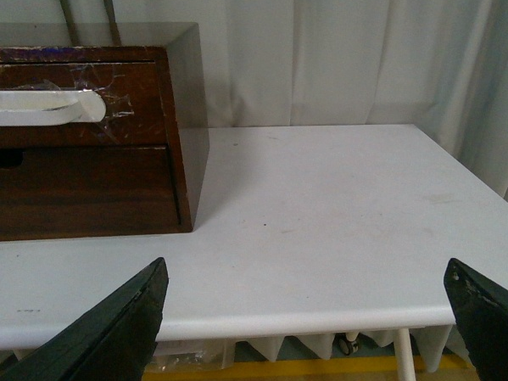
The along-axis distance from the fingertips to the drawer @ (59, 192) works out to 9.2 inches.
Measured left/right from the fingertips, the drawer @ (59, 192) sits 9.3 inches left.
